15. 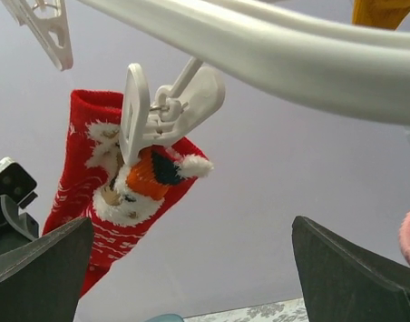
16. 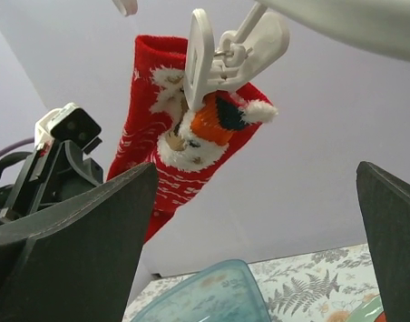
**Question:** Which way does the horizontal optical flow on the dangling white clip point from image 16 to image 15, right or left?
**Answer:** left

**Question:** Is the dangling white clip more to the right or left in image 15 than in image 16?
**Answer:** left

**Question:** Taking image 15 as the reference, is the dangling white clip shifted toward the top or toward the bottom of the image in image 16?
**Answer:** toward the top

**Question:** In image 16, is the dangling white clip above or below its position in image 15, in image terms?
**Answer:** above

